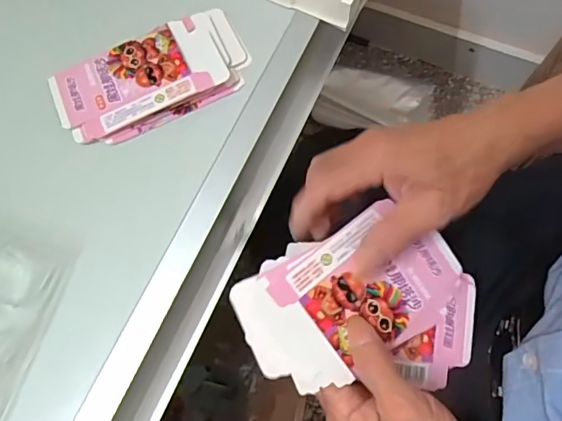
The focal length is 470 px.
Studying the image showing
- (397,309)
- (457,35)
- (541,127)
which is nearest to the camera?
(541,127)

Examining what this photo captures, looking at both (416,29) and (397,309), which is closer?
(397,309)

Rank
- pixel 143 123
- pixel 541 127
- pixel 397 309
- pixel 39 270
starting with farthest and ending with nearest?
pixel 143 123 > pixel 39 270 > pixel 397 309 > pixel 541 127

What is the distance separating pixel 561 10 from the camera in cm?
99.4

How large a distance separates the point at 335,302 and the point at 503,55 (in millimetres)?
1098

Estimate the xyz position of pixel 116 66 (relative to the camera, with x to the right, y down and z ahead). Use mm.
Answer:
(-146, -128, 420)

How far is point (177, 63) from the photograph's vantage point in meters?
0.413

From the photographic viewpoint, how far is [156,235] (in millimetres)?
414

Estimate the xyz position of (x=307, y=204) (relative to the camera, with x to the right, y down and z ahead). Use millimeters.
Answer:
(18, -4, 324)

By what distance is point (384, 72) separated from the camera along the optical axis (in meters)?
1.260

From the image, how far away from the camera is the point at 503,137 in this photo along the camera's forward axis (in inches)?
11.97

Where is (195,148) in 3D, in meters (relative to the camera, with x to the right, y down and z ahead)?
(-0.078, -0.056, 0.428)

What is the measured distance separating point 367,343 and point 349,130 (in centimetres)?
91.2

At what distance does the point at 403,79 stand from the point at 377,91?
88mm

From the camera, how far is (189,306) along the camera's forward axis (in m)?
0.427

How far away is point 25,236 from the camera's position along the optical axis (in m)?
0.378

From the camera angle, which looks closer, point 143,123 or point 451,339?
point 451,339

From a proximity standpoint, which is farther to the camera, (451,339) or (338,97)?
(338,97)

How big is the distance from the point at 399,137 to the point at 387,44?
110.2 centimetres

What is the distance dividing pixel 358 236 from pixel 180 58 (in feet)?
0.733

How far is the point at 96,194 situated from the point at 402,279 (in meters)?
0.259

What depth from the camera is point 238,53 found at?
434 mm

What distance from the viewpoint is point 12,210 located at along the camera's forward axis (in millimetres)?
387
